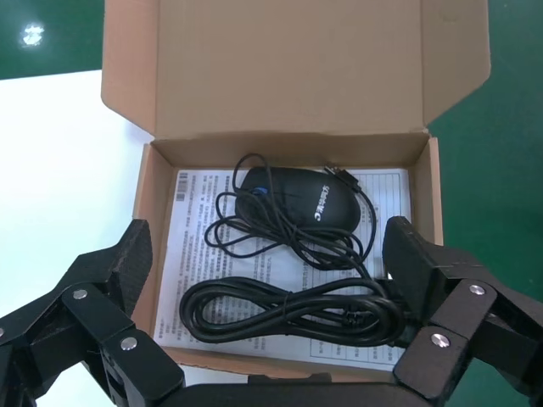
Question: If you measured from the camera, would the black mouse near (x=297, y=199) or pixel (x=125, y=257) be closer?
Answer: pixel (x=125, y=257)

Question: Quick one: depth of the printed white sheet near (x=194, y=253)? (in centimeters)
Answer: 32.6 centimeters

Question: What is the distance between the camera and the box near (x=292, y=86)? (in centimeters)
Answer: 29.4 centimeters

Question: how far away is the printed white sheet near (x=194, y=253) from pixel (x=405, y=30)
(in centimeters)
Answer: 24.5 centimeters

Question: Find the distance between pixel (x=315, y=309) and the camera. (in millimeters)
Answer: 261 millimeters

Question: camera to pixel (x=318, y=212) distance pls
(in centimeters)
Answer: 28.8 centimeters

